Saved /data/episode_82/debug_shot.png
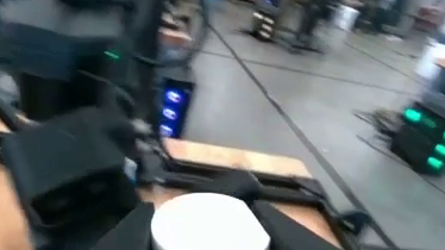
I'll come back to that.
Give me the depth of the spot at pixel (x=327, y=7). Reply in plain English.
That's 6.11 meters.

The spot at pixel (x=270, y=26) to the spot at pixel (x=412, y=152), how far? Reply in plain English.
Looks like 3.39 meters.

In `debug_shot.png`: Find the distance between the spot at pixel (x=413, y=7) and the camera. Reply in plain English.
Looks like 6.00 meters.

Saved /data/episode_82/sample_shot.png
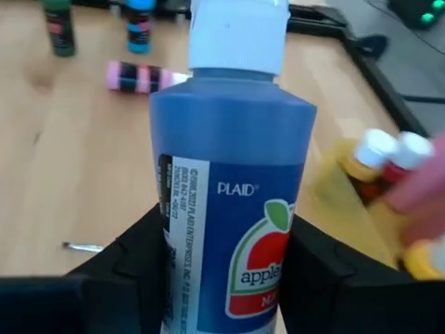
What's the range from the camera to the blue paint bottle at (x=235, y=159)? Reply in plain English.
Close to 0.07 meters.

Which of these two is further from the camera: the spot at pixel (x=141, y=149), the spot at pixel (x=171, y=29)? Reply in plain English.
The spot at pixel (x=171, y=29), it's more distant.

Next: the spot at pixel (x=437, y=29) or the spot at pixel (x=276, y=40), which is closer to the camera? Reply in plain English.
The spot at pixel (x=276, y=40).

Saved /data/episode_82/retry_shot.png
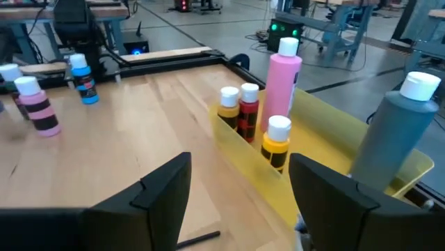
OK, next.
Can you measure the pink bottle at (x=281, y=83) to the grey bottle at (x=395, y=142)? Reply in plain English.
Looks like 0.17 meters.

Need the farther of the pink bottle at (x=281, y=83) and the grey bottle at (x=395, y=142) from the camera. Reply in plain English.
The pink bottle, it's more distant.

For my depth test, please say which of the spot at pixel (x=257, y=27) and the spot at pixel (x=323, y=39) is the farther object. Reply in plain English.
That's the spot at pixel (x=257, y=27).

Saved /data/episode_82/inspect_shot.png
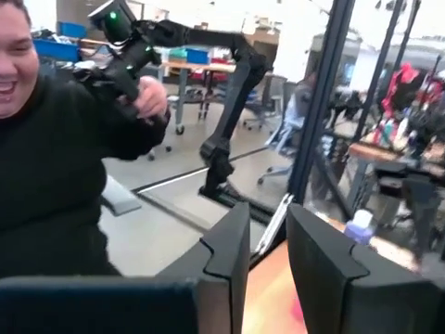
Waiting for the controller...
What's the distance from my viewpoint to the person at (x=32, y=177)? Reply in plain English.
Roughly 0.50 meters.

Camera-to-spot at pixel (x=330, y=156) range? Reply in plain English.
That's 2.02 meters.

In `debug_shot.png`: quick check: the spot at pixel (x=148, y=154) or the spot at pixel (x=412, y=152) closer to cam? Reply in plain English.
The spot at pixel (x=148, y=154), it seems.

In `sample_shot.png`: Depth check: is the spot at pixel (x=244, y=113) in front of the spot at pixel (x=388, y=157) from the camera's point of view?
Yes

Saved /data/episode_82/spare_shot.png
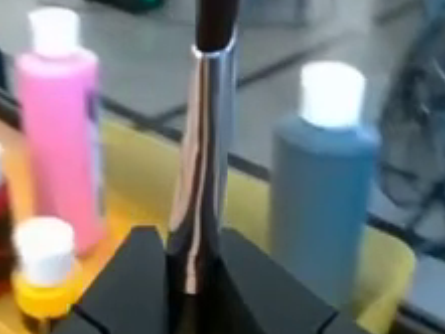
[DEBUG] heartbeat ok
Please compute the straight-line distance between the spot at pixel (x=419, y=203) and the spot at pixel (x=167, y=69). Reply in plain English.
Around 1.44 meters.

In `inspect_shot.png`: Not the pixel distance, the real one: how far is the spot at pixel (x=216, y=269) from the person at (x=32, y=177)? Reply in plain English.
Close to 0.53 meters.

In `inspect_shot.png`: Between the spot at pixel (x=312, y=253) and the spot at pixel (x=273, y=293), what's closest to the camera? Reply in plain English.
the spot at pixel (x=312, y=253)

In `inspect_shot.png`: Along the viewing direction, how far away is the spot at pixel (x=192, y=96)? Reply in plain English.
Approximately 4.31 meters.

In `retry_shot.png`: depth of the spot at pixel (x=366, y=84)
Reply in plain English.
Around 2.69 meters.

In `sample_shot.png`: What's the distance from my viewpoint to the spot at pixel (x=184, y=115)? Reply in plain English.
Around 0.07 meters.

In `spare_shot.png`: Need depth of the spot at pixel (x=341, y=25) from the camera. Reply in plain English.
I'd say 3.53 meters.

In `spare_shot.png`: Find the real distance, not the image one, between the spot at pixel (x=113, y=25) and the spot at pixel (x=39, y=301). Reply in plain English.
Close to 3.29 meters.

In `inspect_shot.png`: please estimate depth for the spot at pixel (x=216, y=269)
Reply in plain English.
Roughly 0.06 meters.

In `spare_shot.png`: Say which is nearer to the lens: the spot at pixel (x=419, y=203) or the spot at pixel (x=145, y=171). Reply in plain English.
The spot at pixel (x=145, y=171) sits closer.

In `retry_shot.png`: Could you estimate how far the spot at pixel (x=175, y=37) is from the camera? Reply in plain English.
Maybe 3.96 meters.

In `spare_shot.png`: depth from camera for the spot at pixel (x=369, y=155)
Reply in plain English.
Close to 0.32 meters.

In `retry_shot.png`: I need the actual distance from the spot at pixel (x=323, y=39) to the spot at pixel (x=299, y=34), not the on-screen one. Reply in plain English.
It comes to 0.39 meters.

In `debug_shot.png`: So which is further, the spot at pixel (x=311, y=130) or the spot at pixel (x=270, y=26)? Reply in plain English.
Farther: the spot at pixel (x=270, y=26)

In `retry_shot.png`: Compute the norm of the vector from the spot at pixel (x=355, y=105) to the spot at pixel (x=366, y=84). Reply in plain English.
Looks like 0.65 meters.

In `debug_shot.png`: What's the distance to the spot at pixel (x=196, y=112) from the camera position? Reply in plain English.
I'd say 3.31 meters.

